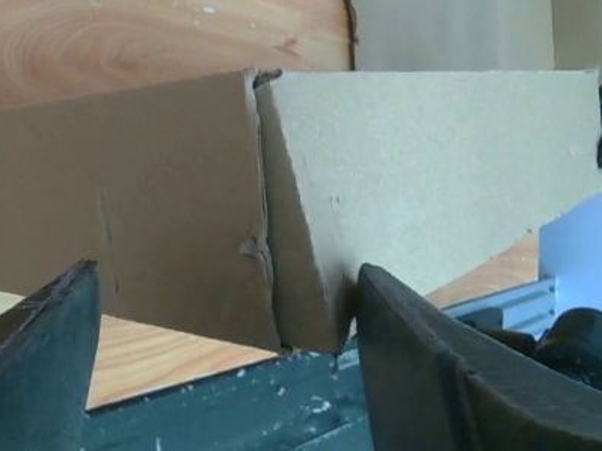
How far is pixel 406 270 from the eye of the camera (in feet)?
0.551

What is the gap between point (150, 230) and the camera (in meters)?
0.155

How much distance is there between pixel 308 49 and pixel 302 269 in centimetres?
33.3

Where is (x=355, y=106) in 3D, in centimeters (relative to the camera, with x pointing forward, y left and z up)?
(15.6, -1.3, 2.8)

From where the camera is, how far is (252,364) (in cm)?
41.2

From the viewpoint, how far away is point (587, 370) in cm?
53.9

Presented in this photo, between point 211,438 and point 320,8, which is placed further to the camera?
point 320,8

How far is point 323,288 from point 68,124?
0.275 ft

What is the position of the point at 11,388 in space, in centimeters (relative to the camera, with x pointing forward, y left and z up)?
(8.4, 3.9, -2.2)

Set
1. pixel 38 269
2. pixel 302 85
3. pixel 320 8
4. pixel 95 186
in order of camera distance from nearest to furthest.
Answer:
pixel 302 85
pixel 95 186
pixel 38 269
pixel 320 8

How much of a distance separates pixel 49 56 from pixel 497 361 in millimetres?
258

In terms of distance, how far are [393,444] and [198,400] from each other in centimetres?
27.4

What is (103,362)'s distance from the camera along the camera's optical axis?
12.59 inches

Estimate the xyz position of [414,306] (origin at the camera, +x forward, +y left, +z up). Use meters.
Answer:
(0.116, -0.019, -0.014)

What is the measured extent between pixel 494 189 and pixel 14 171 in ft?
0.500

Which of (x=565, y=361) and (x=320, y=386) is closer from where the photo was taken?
(x=320, y=386)

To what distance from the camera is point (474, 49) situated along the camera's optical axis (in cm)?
65.9

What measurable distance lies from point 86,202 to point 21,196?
0.113 feet

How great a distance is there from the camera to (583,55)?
0.841 m

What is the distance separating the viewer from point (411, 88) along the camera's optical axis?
0.588 feet

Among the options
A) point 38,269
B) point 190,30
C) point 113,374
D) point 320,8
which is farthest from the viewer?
point 320,8

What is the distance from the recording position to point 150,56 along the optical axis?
33.3 cm

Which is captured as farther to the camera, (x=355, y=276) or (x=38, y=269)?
(x=38, y=269)
